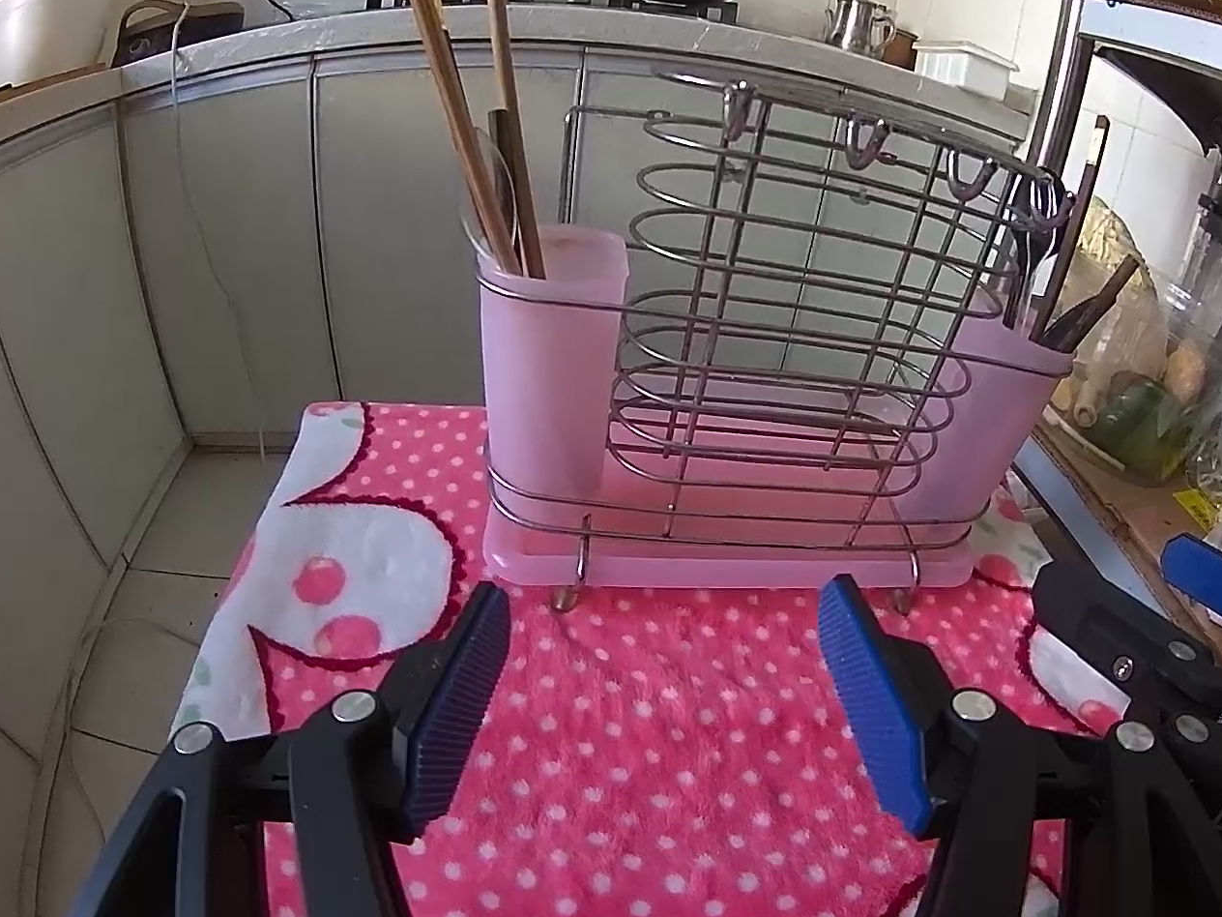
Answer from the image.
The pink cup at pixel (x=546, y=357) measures 0.053 m across.
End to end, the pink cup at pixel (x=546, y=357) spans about 0.133 m.
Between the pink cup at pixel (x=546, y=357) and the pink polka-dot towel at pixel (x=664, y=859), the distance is 0.201 m.
